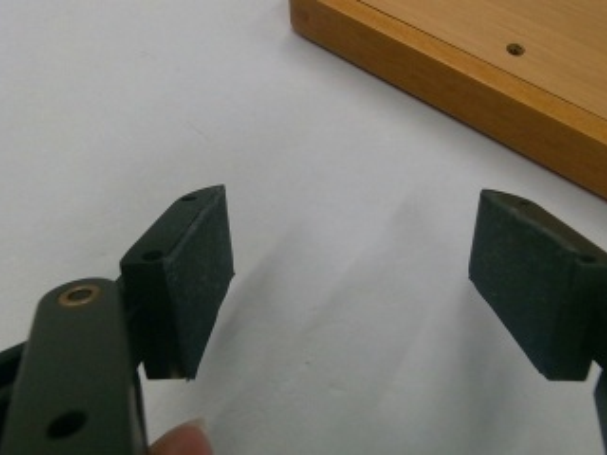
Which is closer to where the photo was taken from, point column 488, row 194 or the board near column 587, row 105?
point column 488, row 194
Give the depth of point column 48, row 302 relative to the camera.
2.7 in
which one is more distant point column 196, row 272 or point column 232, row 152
point column 232, row 152
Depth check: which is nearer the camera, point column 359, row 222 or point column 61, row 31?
point column 359, row 222
